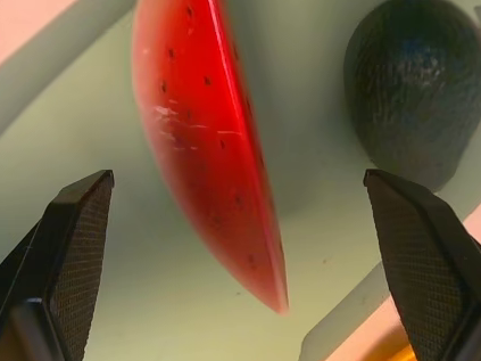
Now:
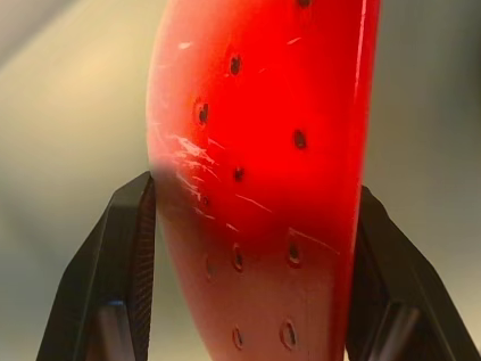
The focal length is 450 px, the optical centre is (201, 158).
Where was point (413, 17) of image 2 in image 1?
[282, 66]
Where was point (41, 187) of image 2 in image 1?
[47, 189]
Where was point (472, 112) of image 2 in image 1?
[327, 122]
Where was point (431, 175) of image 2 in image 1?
[305, 165]
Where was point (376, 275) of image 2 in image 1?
on the gripper
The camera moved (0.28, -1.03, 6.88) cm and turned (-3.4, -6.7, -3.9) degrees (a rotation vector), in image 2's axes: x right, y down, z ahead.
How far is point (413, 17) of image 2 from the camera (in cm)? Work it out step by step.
Match in image 1: (282, 66)
Lens distortion: small
With the camera's turn undone = (282, 66) rotated by (3.4, 6.7, 3.9) degrees = (347, 42)
Disparity in x = 347 − 413 = -66 px
Pixels from centre = 347 − 201 = 146 px
Depth = (focal length × move right − pixels from centre × move ahead) ÷ disparity = (450 × 0.28 − 146 × 6.88) ÷ (-66) = (126 − 1004.48) ÷ (-66) = -878.48 ÷ (-66) = 13.3 cm
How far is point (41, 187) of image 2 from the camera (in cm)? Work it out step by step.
Match in image 1: (47, 189)
Lens distortion: small
With the camera's turn undone = (47, 189) rotated by (3.4, 6.7, 3.9) degrees = (103, 153)
Disparity in x = 103 − 41 = 62 px
Pixels from centre = 103 − 201 = -98 px
Depth = (focal length × move right − pixels from centre × move ahead) ÷ disparity = (450 × 0.28 − (-98) × 6.88) ÷ 62 = (126 − (-674.24)) ÷ 62 = 800.24 ÷ 62 = 12.9 cm
